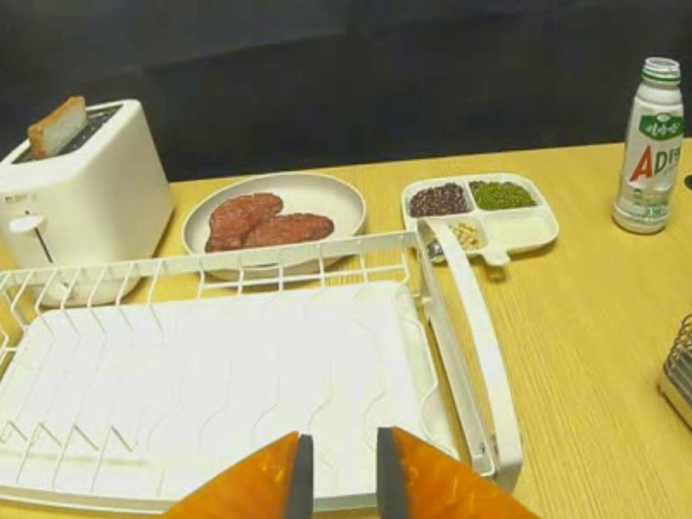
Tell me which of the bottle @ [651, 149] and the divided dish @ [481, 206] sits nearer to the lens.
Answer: bottle
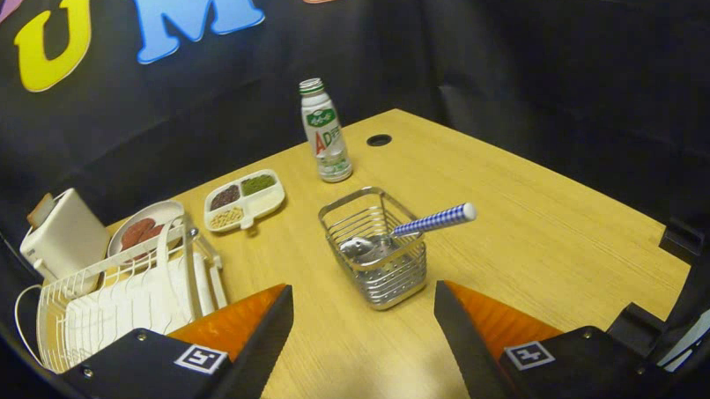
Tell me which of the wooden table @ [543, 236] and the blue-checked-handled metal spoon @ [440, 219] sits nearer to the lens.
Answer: blue-checked-handled metal spoon
